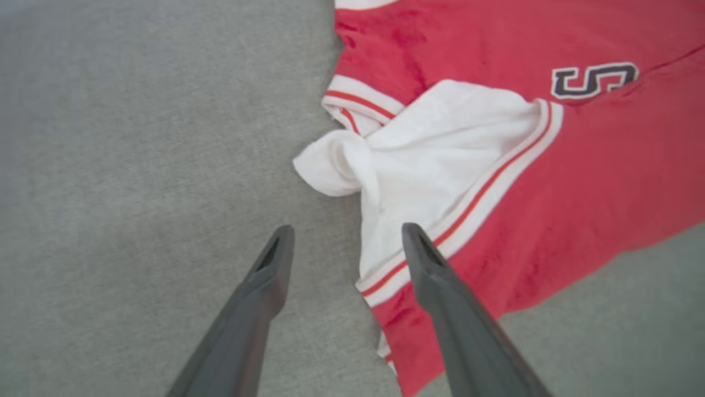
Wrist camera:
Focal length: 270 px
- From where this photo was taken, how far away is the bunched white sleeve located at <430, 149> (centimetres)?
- 17.1 centimetres
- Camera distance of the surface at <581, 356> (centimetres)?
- 15.5 centimetres
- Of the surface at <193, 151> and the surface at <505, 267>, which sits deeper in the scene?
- the surface at <193, 151>
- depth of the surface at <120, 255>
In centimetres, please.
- 17.4 centimetres
